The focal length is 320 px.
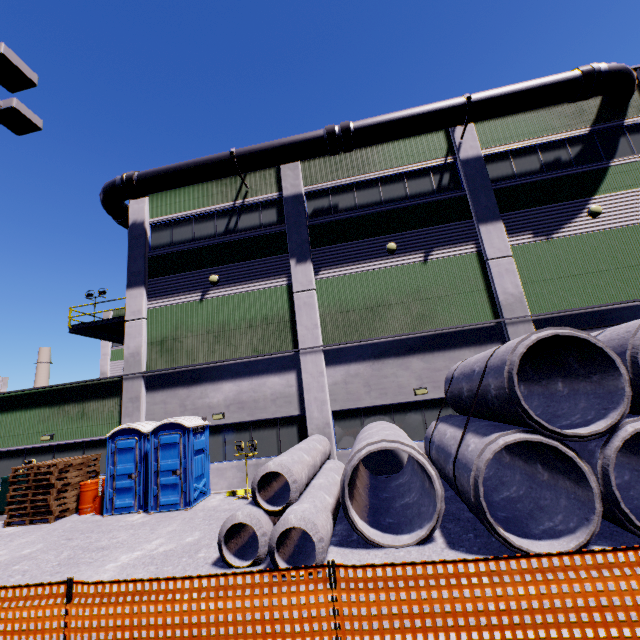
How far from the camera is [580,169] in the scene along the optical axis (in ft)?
43.5

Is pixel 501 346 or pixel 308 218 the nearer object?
pixel 501 346

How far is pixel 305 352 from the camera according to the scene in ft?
42.9

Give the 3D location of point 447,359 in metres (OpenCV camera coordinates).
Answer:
(4.92, 1.52, 12.34)

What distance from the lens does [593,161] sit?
527 inches

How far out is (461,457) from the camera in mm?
6582

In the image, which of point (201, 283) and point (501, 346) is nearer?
point (501, 346)

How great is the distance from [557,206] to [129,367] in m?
19.4

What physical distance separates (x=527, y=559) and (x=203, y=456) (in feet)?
37.3

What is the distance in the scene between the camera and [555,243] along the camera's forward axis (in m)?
12.7

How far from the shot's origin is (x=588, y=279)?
481 inches

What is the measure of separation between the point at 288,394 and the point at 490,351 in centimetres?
787

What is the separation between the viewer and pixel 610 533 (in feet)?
18.8

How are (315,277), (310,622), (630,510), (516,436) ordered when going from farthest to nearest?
(315,277) > (630,510) > (516,436) > (310,622)

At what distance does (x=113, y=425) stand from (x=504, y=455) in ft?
49.2

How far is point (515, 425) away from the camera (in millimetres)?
6664

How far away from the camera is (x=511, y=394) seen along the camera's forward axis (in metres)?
5.98

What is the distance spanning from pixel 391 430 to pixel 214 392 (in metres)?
8.02

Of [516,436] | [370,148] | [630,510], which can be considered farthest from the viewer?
[370,148]

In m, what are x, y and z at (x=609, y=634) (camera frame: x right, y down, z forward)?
(2.53, 2.75, 2.80)

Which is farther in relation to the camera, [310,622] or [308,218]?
[308,218]

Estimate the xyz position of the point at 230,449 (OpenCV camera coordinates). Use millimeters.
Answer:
(-3632, 5255, 12984)

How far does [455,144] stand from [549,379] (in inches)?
441
